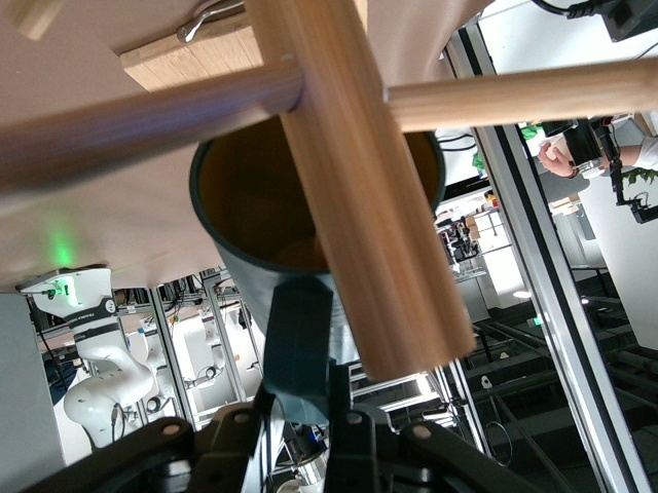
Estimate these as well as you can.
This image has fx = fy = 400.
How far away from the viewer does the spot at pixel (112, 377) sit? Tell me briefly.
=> 105.1cm from the camera.
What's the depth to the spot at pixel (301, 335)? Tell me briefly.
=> That's 11.2cm.
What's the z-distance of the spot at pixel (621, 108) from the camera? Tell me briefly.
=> Close to 7.3cm.
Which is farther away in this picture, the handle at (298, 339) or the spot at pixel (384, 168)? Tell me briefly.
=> My answer is the handle at (298, 339).
